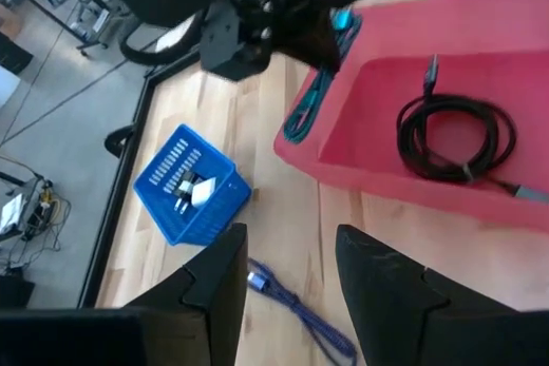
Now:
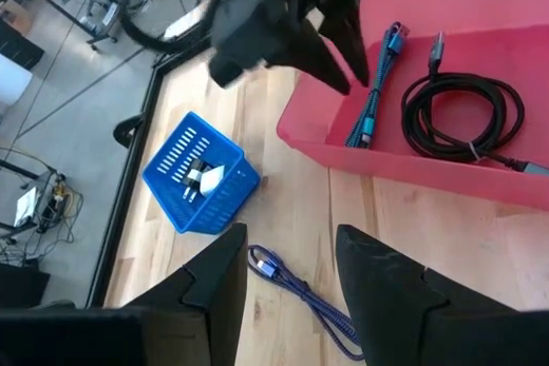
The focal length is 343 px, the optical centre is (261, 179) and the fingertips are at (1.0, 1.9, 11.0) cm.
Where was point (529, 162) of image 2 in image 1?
[521, 186]
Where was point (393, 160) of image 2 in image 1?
[384, 179]
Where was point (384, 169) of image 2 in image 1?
[375, 186]
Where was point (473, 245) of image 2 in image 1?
[456, 260]
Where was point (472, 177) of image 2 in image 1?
[462, 198]
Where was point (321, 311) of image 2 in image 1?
[311, 323]
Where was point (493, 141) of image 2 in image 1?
[487, 163]
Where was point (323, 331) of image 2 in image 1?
[312, 344]
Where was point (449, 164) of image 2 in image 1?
[440, 184]
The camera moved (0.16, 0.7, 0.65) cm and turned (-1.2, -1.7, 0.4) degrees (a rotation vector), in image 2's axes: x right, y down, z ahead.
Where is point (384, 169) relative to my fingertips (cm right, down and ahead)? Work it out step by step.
In image 1: (375, 186)
Lens distortion: small
Corrected for the turn = (375, 186) rotated by (1.2, 1.7, -0.4) degrees = (386, 178)
Disparity in y = 178 - 169 = 9 px, too small to triangulate
Depth by eye ≈ 28.5 cm
Right of the camera = (x - centre x) × depth / focal length = (384 - 261) × 28.5 / 343 = 10.2 cm
Down from the camera = (y - centre y) × depth / focal length = (169 - 179) × 28.5 / 343 = -0.8 cm
Offset = (right, down, depth) - fingertips = (10.2, -0.8, 28.5) - (1.0, 1.9, 11.0) = (9.2, -2.7, 17.5) cm
Would closing now pinch that exact spot? no
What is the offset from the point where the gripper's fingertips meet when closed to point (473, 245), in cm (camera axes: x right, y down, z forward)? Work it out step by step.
In image 1: (456, 260)
Lens distortion: small
Corrected for the turn = (456, 260) rotated by (1.2, 1.7, -0.4) degrees = (469, 252)
Disparity in y = 252 - 245 = 7 px, too small to triangulate
Depth by eye ≈ 25.2 cm
Right of the camera ≈ 15.8 cm
Down from the camera ≈ 4.9 cm
Offset = (right, down, depth) - fingertips = (15.8, 4.9, 25.2) - (1.0, 1.9, 11.0) = (14.8, 3.0, 14.2) cm
Would closing now pinch that exact spot? no
